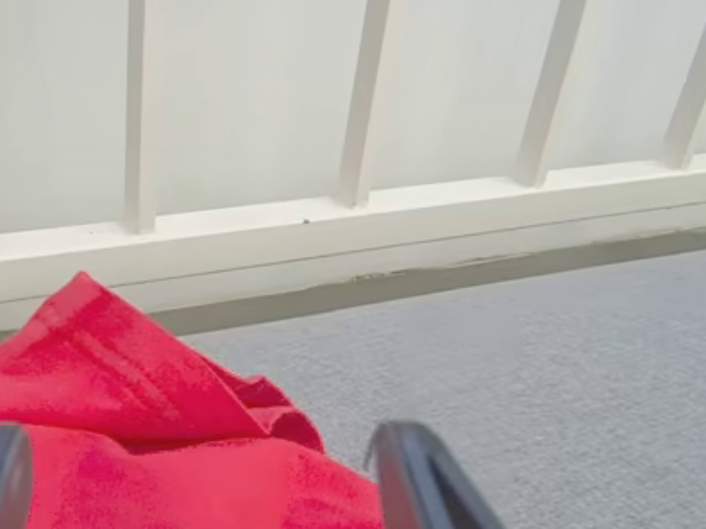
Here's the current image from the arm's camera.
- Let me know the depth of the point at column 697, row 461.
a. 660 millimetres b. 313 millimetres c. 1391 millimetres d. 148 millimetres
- b
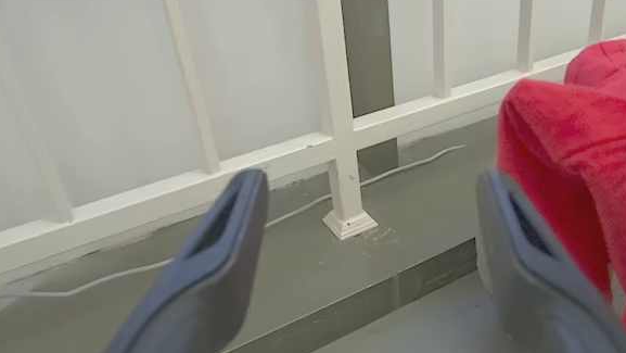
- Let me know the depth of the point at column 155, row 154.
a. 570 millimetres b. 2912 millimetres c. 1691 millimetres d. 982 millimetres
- d
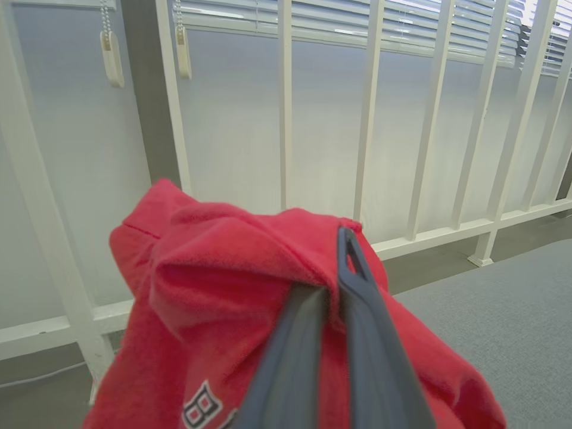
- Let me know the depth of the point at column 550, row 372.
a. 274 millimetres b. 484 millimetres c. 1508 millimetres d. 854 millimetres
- a
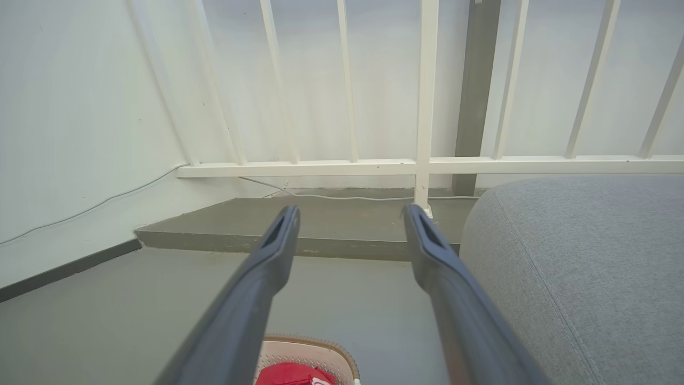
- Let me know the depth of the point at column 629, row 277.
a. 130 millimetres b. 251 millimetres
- b
